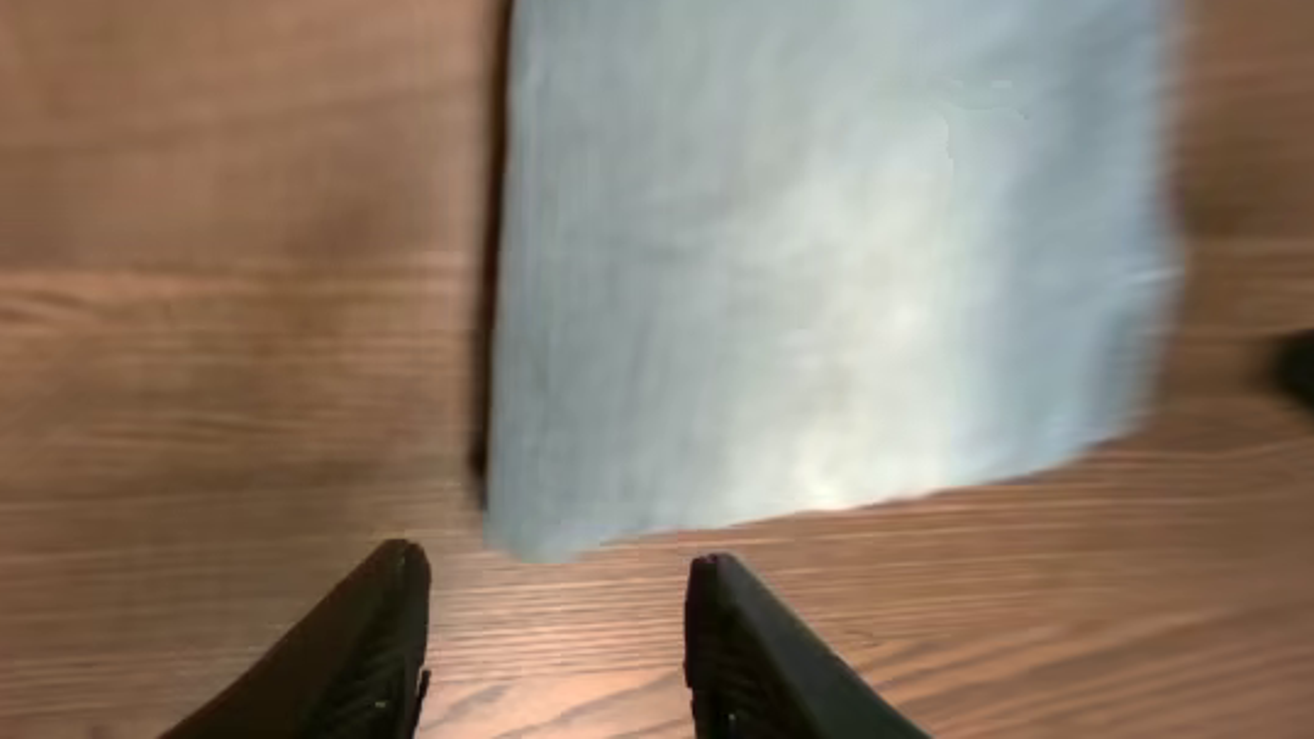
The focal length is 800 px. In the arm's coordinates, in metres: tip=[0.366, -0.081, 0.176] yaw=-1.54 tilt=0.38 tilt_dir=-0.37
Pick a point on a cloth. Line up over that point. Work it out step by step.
Cloth: at (839, 254)
Spot straight below the gripper: (477, 338)
Gap right in the image ≈ 0.138 m
Gap up in the image ≈ 0.031 m
Image right, in the arm's axes = (cos(yaw), sin(yaw)) = (cos(-1.54), sin(-1.54)) = (0.031, -1.000)
Image up, in the arm's axes = (-sin(yaw), cos(yaw)) = (1.000, 0.031)
Move = gap right × image right + gap up × image up = 0.138 × (0.031, -1.000) + 0.031 × (1.000, 0.031) = (0.035, -0.137) m
Goal = tip + move = (0.366, -0.081) + (0.035, -0.137) = (0.401, -0.218) m
Distance to move = √(0.035² + (-0.137)²) = 0.141 m
Already lined up (within 0.02 m)? 0.141 ≥ 0.02, so no
